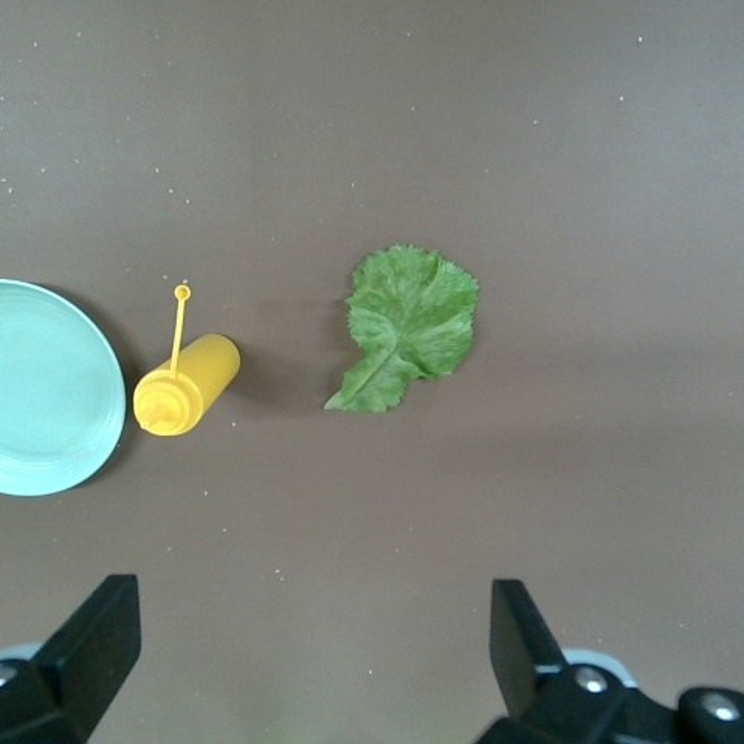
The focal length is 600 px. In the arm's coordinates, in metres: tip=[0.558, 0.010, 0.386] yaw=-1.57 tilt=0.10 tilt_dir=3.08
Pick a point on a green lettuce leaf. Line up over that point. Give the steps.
Green lettuce leaf: pixel (413, 301)
Going straight down, the gripper lands at: (346, 350)
Offset right in the picture ≈ 0.058 m
Offset up in the picture ≈ 0.044 m
Picture right, in the arm's axes = (cos(yaw), sin(yaw)) = (cos(-1.57), sin(-1.57)) = (0.001, -1.000)
Picture up, in the arm's axes = (-sin(yaw), cos(yaw)) = (1.000, 0.001)
Move = offset right × picture right + offset up × picture up = 0.058 × (0.001, -1.000) + 0.044 × (1.000, 0.001) = (0.044, -0.058) m
Goal = tip + move = (0.558, 0.010) + (0.044, -0.058) = (0.602, -0.048) m
Length of the move = √(0.044² + (-0.058)²) = 0.073 m
Already lined up (within 0.02 m)? 0.073 ≥ 0.02, so no
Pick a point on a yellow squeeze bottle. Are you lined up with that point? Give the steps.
Yellow squeeze bottle: pixel (175, 394)
Going straight down, the gripper lands at: (346, 350)
Offset right in the picture ≈ -0.111 m
Offset up in the picture ≈ -0.003 m
Picture right, in the arm's axes = (cos(yaw), sin(yaw)) = (cos(-1.57), sin(-1.57)) = (0.001, -1.000)
Picture up, in the arm's axes = (-sin(yaw), cos(yaw)) = (1.000, 0.001)
Move = offset right × picture right + offset up × picture up = -0.111 × (0.001, -1.000) + (-0.003) × (1.000, 0.001) = (-0.003, 0.111) m
Goal = tip + move = (0.558, 0.010) + (-0.003, 0.111) = (0.555, 0.121) m
Length of the move = √((-0.003)² + 0.111²) = 0.111 m
Lined up (within 0.02 m)? 0.111 ≥ 0.02, so no
